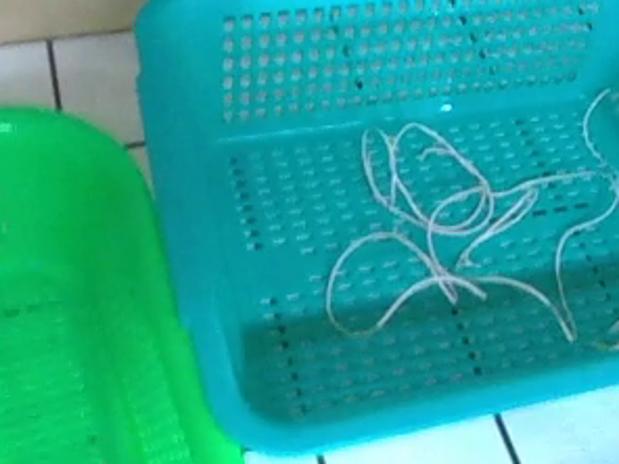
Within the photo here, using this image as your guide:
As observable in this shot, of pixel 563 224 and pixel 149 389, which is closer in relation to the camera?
pixel 149 389

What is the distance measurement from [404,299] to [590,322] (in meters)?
0.111

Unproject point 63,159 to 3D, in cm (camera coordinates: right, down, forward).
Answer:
(-12.1, -3.6, 40.4)

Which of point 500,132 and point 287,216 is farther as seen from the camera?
point 500,132

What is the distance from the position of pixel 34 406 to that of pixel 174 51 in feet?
0.645

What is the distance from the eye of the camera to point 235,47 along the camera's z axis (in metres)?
0.472

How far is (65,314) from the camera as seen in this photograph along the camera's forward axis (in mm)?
443

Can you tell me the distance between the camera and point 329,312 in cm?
46.4

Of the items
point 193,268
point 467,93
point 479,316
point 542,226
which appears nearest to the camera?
point 193,268

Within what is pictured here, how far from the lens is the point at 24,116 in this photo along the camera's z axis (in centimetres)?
39.6

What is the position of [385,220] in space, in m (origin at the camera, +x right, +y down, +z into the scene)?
(0.047, -0.008, 0.507)

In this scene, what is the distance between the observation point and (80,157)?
40.1 cm

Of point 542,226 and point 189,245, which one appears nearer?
point 189,245

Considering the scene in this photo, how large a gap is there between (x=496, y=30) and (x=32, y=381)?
34.3 cm

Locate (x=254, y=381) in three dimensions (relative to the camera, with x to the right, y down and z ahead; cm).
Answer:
(-2.9, 7.8, 44.0)

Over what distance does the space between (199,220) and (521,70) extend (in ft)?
0.917

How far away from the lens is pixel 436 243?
50.1cm

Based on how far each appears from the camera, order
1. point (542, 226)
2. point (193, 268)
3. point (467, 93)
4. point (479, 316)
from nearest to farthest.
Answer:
point (193, 268)
point (479, 316)
point (542, 226)
point (467, 93)

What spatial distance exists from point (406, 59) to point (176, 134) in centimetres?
18.4

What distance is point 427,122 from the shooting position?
549 mm

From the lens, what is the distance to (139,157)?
50.3 centimetres

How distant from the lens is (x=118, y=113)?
524 mm

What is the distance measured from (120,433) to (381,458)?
132 mm
